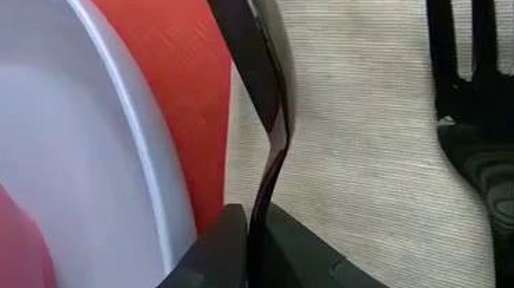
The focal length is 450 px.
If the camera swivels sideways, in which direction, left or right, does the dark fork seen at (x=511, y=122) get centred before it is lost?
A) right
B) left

A

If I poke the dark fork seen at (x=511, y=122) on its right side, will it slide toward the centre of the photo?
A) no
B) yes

B

